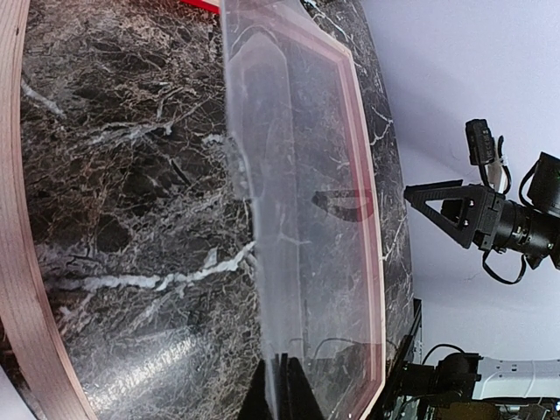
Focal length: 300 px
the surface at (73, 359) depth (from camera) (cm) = 9.6
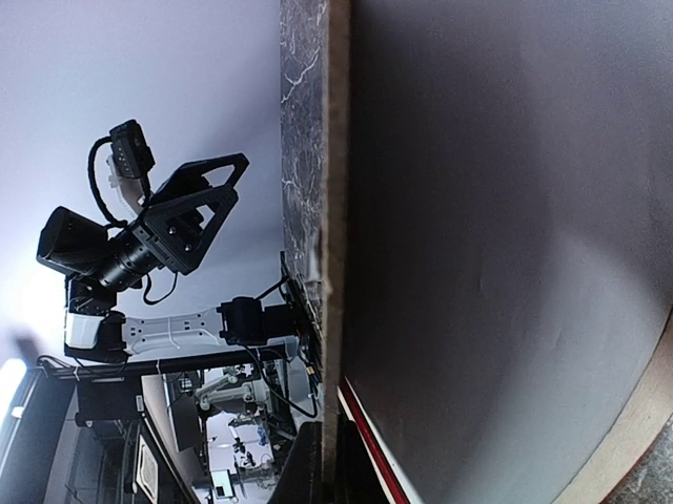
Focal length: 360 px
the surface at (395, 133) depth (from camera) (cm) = 24.6
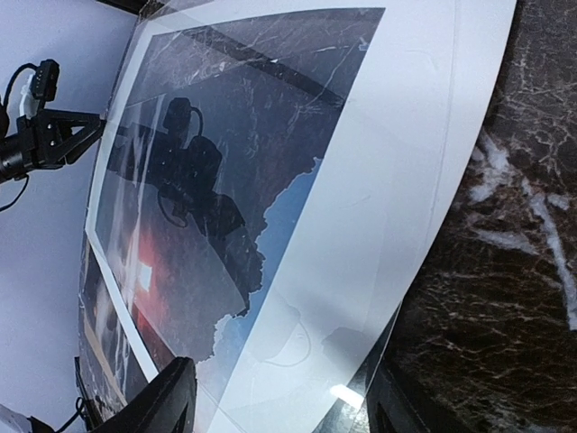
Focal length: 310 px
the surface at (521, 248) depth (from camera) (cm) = 6.9
